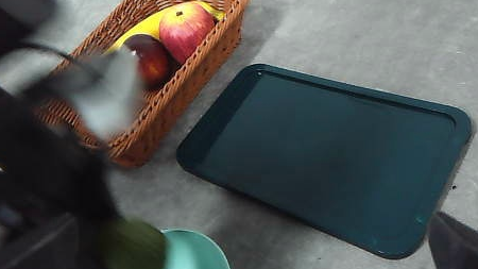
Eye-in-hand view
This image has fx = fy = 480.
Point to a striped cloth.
There isn't a striped cloth in this view.
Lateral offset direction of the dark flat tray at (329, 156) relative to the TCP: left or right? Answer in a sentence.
It's right for the dark flat tray at (329, 156).
